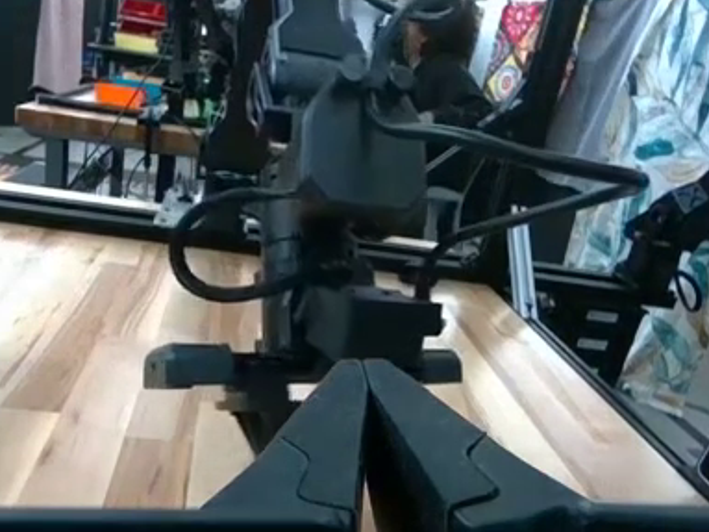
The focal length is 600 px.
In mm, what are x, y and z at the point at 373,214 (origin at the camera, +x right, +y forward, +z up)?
(8, 280, 24)

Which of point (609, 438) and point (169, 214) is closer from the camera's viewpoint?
point (609, 438)

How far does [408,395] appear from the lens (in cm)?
8.8

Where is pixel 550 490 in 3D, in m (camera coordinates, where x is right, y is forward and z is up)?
(0.020, 0.063, -0.023)

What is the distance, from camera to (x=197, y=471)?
0.35 meters

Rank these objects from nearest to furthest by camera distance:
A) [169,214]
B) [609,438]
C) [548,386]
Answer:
[609,438] → [548,386] → [169,214]

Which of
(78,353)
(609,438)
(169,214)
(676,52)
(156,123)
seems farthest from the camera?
(676,52)

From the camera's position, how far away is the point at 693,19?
2.80 meters

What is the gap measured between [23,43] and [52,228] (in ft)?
17.35

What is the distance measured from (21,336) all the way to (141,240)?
28.1 cm

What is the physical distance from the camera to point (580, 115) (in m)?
3.59

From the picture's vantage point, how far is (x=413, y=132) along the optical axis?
0.28 meters

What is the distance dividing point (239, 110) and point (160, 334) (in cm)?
29.4

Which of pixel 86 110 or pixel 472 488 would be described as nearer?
pixel 472 488

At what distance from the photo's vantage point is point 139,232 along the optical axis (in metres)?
0.72

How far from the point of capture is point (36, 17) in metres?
4.97

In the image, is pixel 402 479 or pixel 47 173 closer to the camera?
pixel 402 479

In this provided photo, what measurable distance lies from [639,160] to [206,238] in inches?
110.58

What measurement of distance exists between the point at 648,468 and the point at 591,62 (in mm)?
3565

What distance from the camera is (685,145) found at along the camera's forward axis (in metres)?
2.73

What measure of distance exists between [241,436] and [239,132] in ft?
1.31

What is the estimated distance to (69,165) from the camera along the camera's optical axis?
1882mm

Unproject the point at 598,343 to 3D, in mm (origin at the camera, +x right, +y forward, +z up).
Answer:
(350, 883, -112)
